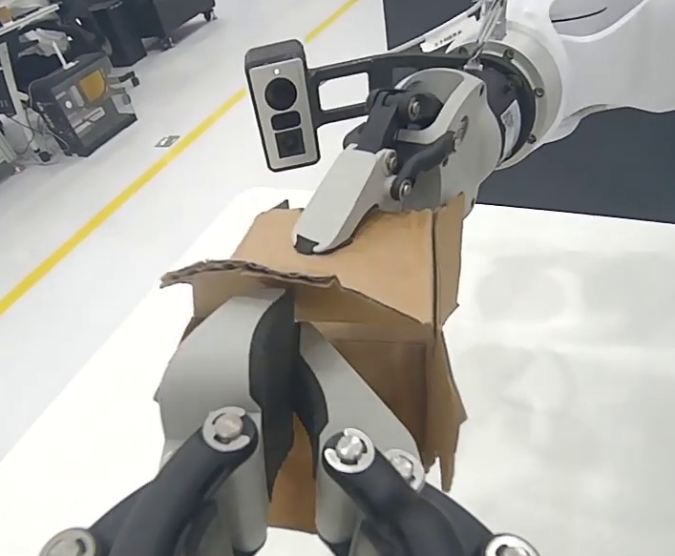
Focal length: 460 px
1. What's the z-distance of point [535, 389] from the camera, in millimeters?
about 399 millimeters
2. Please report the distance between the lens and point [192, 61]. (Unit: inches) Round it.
about 140 inches
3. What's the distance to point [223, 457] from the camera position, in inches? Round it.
about 3 inches
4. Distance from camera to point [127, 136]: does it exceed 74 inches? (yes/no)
yes
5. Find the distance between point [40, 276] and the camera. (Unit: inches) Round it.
about 73 inches
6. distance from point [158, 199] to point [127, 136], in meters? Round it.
about 0.91 meters
